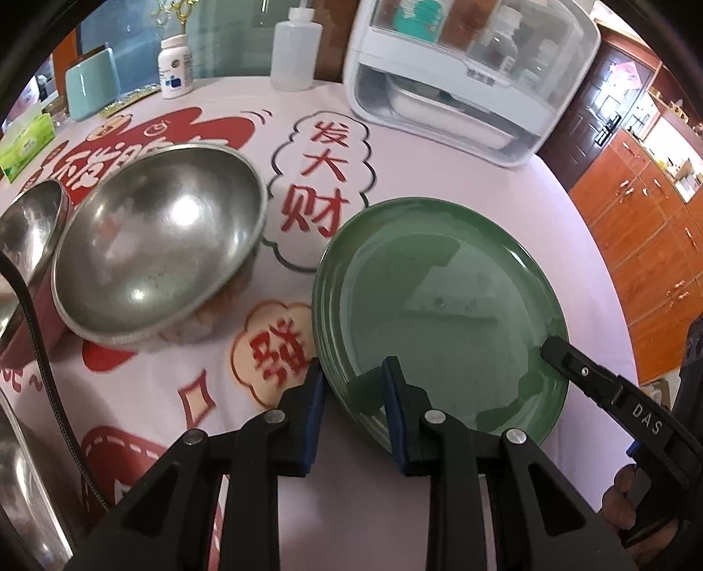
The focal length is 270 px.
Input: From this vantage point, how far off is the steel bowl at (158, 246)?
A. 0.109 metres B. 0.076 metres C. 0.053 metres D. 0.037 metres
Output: A
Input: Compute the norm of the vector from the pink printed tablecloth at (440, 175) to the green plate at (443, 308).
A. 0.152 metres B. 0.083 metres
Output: A
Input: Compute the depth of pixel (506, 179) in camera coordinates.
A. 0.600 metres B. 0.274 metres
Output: B
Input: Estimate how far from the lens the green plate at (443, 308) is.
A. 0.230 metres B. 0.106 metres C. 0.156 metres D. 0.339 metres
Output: C
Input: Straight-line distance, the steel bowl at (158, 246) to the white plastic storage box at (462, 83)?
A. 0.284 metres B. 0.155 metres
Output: A
